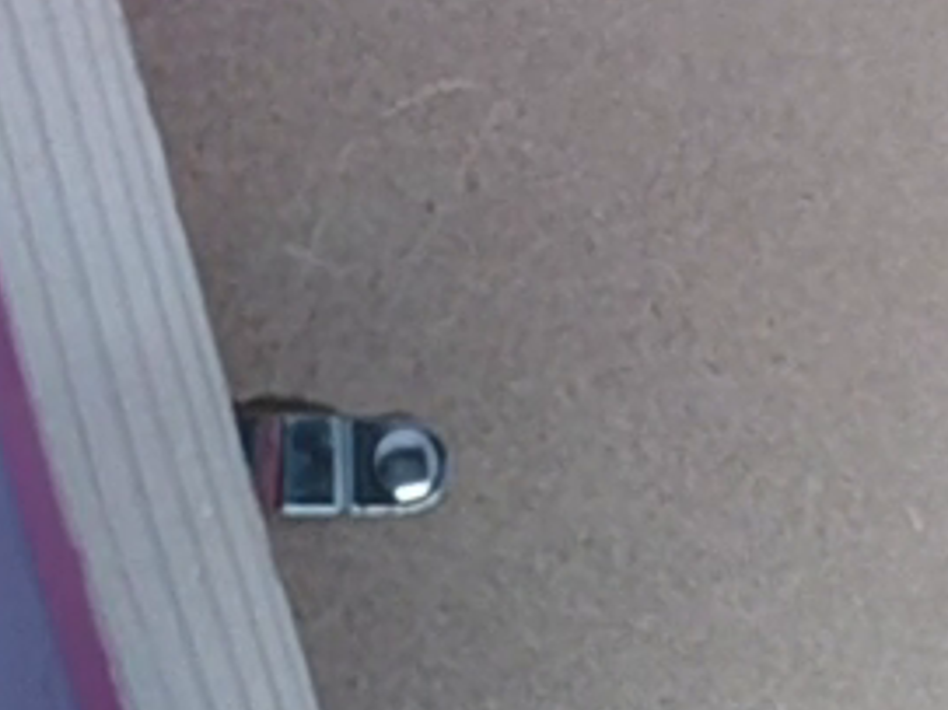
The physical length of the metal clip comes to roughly 0.017 m.
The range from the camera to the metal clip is 0.098 m.
